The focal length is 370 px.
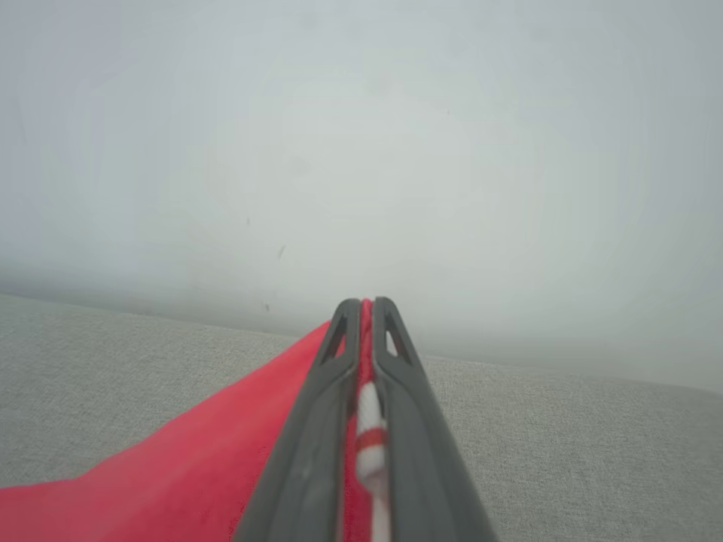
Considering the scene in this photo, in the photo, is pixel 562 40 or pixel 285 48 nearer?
pixel 562 40

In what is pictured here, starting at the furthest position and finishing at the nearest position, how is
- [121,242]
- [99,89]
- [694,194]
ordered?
[121,242] > [99,89] > [694,194]

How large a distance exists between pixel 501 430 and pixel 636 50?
0.294m

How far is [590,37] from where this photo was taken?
0.877ft

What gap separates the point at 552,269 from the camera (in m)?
0.370

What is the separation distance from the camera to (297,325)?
48.0cm

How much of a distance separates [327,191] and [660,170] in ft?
0.978

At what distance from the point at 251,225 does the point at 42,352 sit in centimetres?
21.6

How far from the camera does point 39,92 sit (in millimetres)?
380

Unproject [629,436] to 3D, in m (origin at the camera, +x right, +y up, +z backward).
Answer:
(0.186, -0.114, -0.231)

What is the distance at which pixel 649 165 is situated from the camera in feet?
0.989

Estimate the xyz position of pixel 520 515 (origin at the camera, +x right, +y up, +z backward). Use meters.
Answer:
(0.089, -0.137, -0.188)

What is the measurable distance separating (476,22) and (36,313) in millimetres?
458

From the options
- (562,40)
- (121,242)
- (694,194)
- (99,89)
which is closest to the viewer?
(562,40)

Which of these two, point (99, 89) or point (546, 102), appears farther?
point (99, 89)

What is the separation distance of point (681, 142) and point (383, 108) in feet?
0.814

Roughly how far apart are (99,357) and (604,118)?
452 mm

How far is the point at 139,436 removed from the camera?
0.765 ft

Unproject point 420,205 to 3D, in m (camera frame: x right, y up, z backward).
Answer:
(0.060, 0.064, -0.364)

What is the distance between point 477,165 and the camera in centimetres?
33.3

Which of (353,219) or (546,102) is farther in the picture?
(353,219)

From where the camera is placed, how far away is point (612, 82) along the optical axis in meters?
0.278

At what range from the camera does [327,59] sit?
31.4cm
